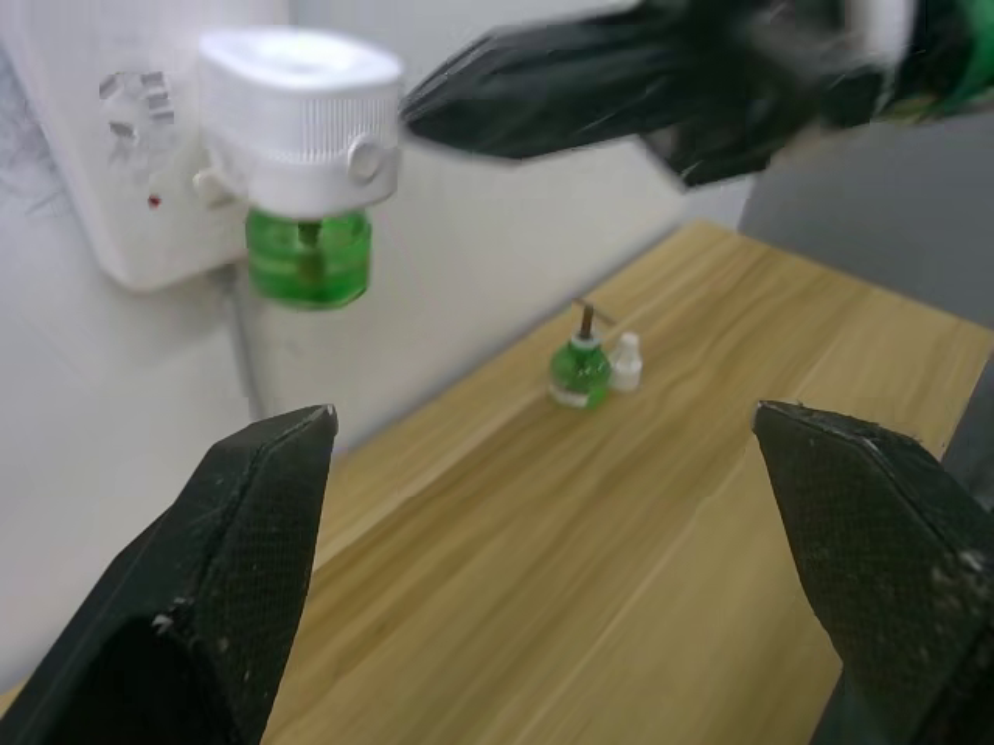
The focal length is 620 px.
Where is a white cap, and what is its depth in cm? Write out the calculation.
Location: (625, 362)
Edges: (625, 332), (625, 391)
Span in pixels = 391 − 332 = 59 px
True span ≈ 4.2 cm
Depth = focal length × true span ÷ span in pixels = 620 × 4.2 ÷ 59 = 44.1 cm
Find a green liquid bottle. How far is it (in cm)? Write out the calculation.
Location: (308, 256)
Edges: (249, 258), (369, 261)
Span in pixels = √((369 − 249)² + (261 − 258)²) = 120 px
True span ≈ 3.7 cm
Depth = focal length × true span ÷ span in pixels = 620 × 3.7 ÷ 120 = 19.1 cm
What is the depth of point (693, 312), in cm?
51.6
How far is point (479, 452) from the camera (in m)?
0.40
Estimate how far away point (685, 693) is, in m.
0.29
